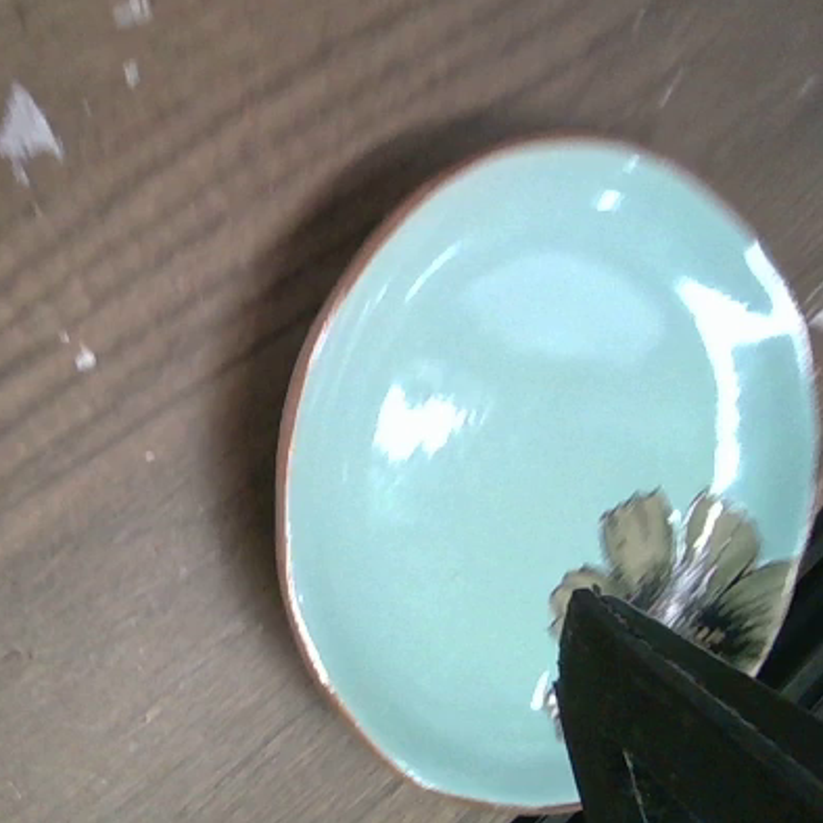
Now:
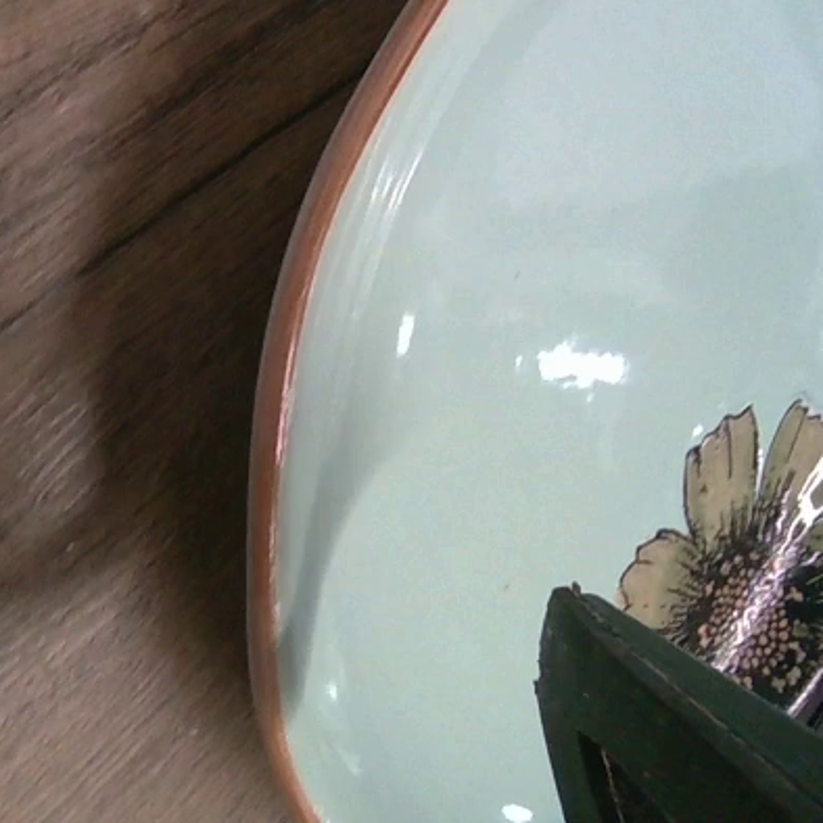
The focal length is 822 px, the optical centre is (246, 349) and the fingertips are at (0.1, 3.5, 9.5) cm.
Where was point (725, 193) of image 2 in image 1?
[607, 354]
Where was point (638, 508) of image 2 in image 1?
[558, 545]
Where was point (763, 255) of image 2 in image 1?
[649, 394]
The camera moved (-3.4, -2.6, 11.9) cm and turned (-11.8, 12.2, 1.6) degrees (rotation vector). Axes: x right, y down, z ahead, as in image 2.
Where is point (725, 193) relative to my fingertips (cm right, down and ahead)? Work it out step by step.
Same point in image 1: (607, 354)
Lens distortion: small
Corrected for the turn = (607, 354) rotated by (11.8, -12.2, -1.6) degrees = (416, 180)
Disparity in x = 416 - 725 = -309 px
Pixels from centre = 416 - 246 = 170 px
Depth = (focal length * move right - pixels from centre * move ahead) / disparity = (822 * (-3.4) - 170 * 11.9) / (-309) = (-2794.8 - 2023) / (-309) = -4817.8 / (-309) = 15.6 cm
Right of the camera = (x - centre x) * depth / focal length = (725 - 246) * 15.6 / 822 = 9.1 cm
Down from the camera = (y - centre y) * depth / focal length = (193 - 349) * 15.6 / 822 = -3.0 cm
From the fingertips = (right, down, depth) - fingertips = (9.1, -3.0, 15.6) - (0.1, 3.5, 9.5) = (9.0, -6.5, 6.1) cm
Is that point where the fingertips would close? no
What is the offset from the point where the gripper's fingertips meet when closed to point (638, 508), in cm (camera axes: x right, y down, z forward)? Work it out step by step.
Same point in image 1: (558, 545)
Lens distortion: small
Corrected for the turn = (558, 545) rotated by (11.8, -12.2, -1.6) degrees = (367, 360)
Disparity in x = 367 - 638 = -271 px
Pixels from centre = 367 - 246 = 121 px
Depth = (focal length * move right - pixels from centre * move ahead) / disparity = (822 * (-3.4) - 121 * 11.9) / (-271) = (-2794.8 - 1439.9) / (-271) = -4234.7 / (-271) = 15.6 cm
Right of the camera = (x - centre x) * depth / focal length = (638 - 246) * 15.6 / 822 = 7.4 cm
Down from the camera = (y - centre y) * depth / focal length = (508 - 349) * 15.6 / 822 = 3.0 cm
From the fingertips = (right, down, depth) - fingertips = (7.4, 3.0, 15.6) - (0.1, 3.5, 9.5) = (7.3, -0.5, 6.1) cm
Is that point where the fingertips would close? no
